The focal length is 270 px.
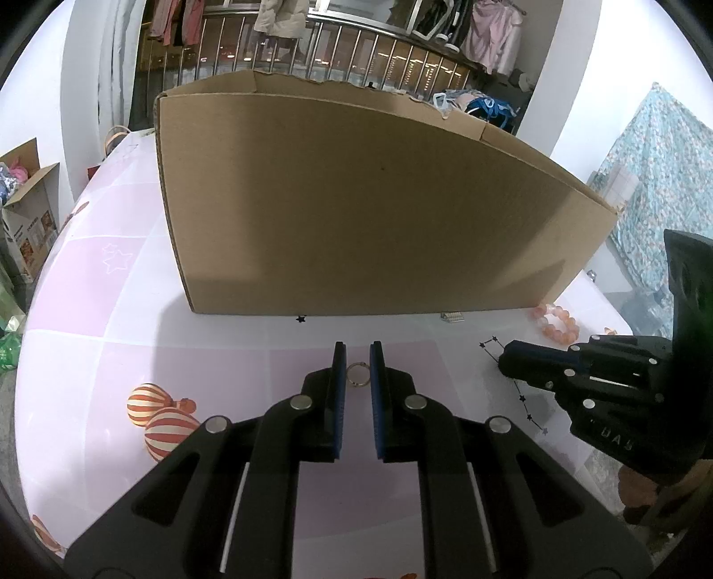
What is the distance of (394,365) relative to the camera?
0.470ft

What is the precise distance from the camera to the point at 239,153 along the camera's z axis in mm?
79

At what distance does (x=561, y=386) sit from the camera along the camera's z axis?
108 millimetres

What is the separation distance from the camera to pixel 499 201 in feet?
0.370

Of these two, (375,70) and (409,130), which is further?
(375,70)

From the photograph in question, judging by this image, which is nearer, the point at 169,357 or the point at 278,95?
the point at 278,95

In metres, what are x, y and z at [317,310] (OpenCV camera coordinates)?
(-0.023, 0.015, 0.151)

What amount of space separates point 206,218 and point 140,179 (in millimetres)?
242

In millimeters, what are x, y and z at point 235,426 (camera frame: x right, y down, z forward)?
(-37, 43, 69)

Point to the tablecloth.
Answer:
(111, 311)

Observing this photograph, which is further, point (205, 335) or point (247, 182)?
point (205, 335)

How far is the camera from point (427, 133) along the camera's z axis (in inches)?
3.30

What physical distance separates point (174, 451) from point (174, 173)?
0.297ft

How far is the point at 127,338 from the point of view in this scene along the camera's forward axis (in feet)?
0.356

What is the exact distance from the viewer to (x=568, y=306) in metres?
0.234

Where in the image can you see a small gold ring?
(357, 375)

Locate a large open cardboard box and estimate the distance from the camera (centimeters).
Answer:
(379,222), 11.2 centimeters

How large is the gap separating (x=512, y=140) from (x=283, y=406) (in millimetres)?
340

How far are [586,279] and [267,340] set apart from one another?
42.5 cm

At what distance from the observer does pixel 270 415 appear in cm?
7.2
